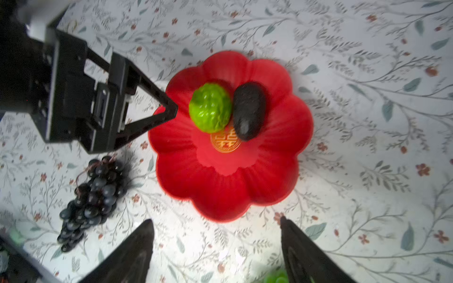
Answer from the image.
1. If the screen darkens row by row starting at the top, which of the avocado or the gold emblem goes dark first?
the avocado
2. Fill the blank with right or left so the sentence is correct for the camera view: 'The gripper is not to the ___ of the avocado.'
right
